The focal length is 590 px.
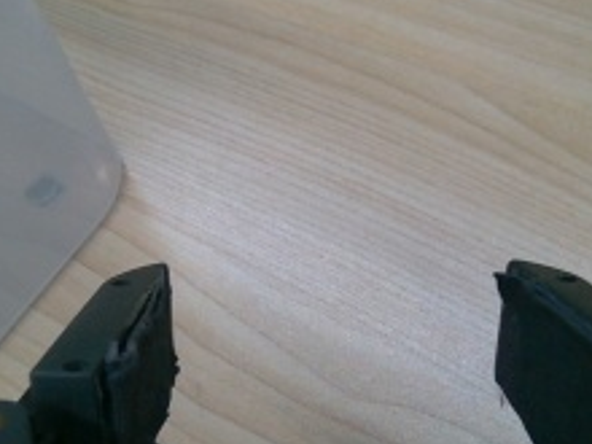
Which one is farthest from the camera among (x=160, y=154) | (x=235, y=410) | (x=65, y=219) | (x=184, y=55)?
(x=184, y=55)

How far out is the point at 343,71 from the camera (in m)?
0.214

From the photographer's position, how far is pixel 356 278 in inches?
6.68

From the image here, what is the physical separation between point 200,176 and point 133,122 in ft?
0.124

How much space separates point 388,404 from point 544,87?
0.120 meters

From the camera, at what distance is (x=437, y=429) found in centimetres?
14.4

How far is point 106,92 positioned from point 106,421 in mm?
177

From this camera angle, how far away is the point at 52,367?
0.223 ft

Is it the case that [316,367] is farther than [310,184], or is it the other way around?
[310,184]

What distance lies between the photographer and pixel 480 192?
0.592ft

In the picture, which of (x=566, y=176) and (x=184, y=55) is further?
(x=184, y=55)

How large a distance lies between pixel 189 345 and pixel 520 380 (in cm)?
9.7

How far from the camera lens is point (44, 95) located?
15.1 centimetres

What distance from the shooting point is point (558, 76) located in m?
0.201

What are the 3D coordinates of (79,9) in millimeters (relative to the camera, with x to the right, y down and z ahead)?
(-92, -90, 253)

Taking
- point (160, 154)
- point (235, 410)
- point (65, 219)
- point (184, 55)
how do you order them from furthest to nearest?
point (184, 55), point (160, 154), point (65, 219), point (235, 410)

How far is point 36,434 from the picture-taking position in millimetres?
67

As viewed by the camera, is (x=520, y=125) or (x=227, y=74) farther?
(x=227, y=74)

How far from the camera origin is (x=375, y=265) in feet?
0.561

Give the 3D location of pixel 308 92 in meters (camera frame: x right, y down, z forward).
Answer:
(0.004, -0.045, 0.211)

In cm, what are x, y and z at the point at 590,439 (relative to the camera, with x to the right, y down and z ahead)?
(3.8, 2.8, 7.4)

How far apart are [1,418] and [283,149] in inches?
5.70

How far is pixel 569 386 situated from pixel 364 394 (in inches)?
3.05
